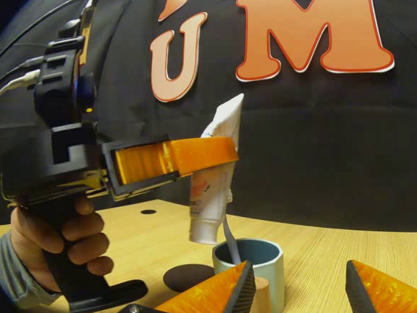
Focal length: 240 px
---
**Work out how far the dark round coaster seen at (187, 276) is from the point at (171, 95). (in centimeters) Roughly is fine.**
around 60 centimetres

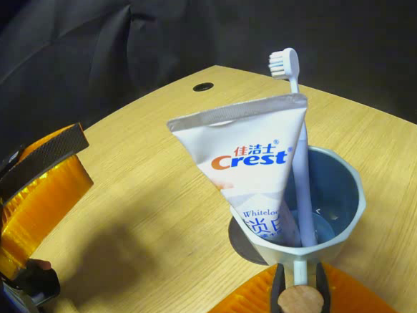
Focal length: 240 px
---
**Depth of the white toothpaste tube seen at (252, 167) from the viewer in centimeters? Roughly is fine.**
around 8 centimetres

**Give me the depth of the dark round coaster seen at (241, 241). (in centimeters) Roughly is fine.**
around 21 centimetres

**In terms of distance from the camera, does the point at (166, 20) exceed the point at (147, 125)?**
yep

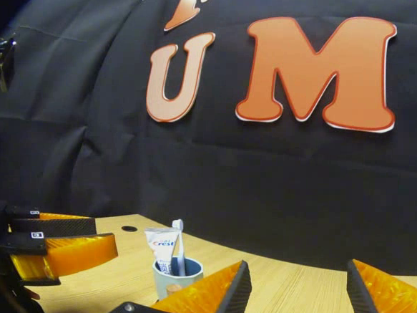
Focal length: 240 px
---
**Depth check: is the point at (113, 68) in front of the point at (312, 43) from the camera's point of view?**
nope

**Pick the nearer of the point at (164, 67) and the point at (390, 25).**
the point at (390, 25)

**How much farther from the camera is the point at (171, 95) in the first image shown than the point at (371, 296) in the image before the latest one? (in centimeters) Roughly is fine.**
67 centimetres

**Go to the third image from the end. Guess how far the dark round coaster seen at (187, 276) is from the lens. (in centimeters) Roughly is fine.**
around 32 centimetres

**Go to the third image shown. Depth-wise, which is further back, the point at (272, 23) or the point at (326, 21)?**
the point at (272, 23)

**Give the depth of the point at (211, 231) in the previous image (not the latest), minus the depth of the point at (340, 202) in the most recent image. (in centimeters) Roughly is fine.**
-18 centimetres

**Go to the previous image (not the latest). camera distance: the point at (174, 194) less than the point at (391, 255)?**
nope

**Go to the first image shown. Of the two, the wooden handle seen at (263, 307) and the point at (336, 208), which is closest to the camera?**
the wooden handle seen at (263, 307)

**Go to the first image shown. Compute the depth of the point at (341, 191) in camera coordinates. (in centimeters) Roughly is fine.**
around 43 centimetres

